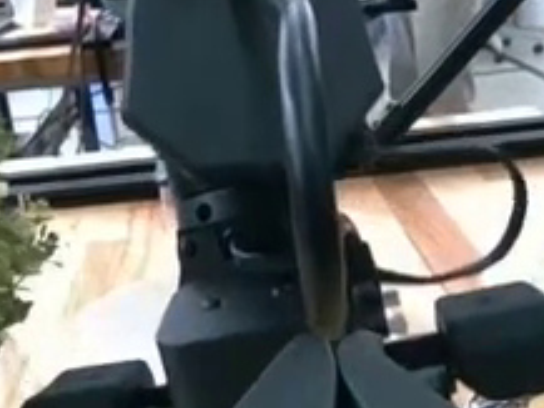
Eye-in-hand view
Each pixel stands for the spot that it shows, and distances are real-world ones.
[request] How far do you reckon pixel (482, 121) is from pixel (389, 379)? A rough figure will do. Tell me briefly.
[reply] ~78 cm
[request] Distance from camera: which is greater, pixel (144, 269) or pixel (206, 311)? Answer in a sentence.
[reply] Pixel (144, 269) is the farther one.
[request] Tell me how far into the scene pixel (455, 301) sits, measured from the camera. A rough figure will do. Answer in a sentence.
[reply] I'd say 27 cm.
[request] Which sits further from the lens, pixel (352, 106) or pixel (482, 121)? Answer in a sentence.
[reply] It's pixel (482, 121).
